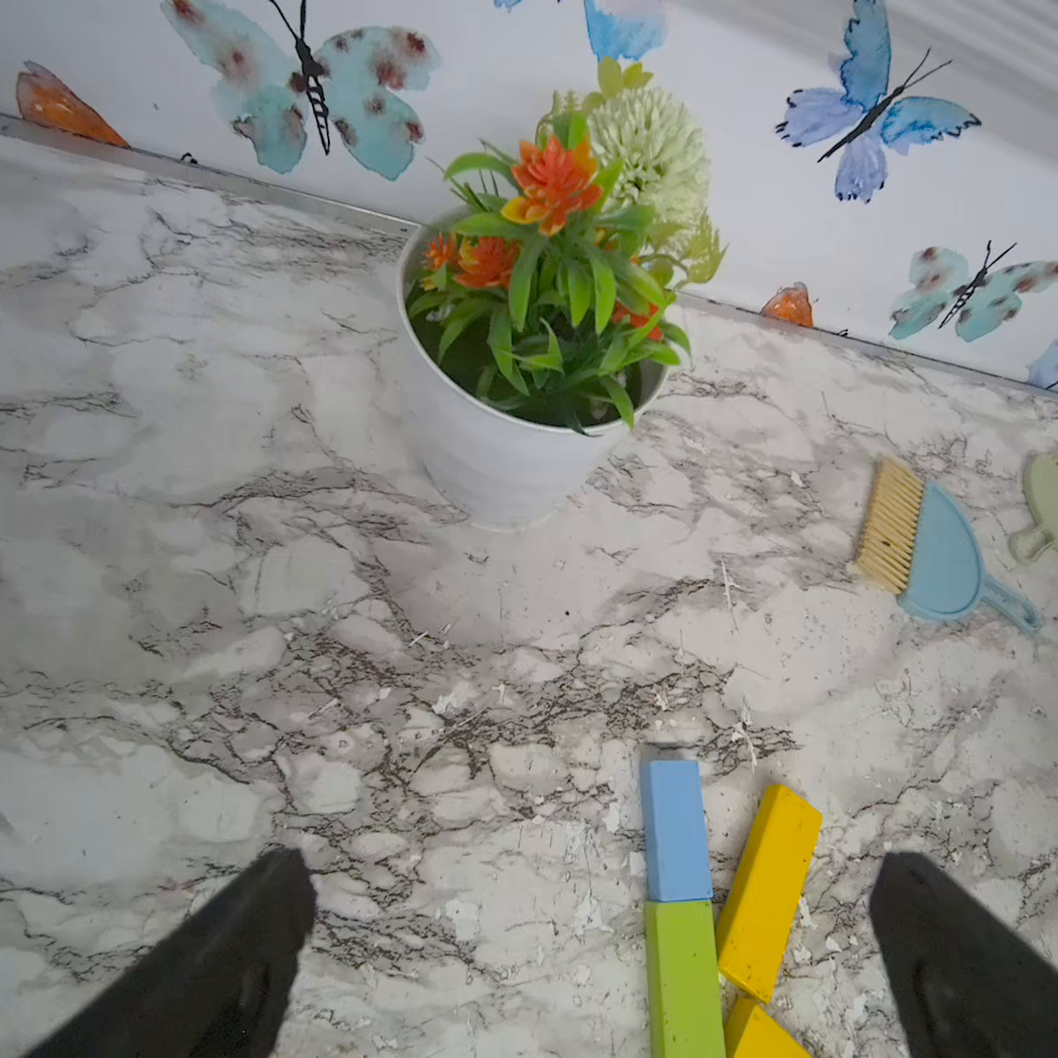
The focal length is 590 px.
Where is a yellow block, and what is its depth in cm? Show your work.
Location: (752, 935)
Edge pixels: (734, 883), (798, 901)
Span in the image = √((798 - 734)² + (901 - 883)²) = 66 px
Real span ≈ 3.4 cm
Depth = focal length · real span / span in the image = 590 · 3.4 / 66 = 30.4 cm
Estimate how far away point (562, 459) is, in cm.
27.0
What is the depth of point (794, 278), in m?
0.513
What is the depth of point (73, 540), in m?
0.277
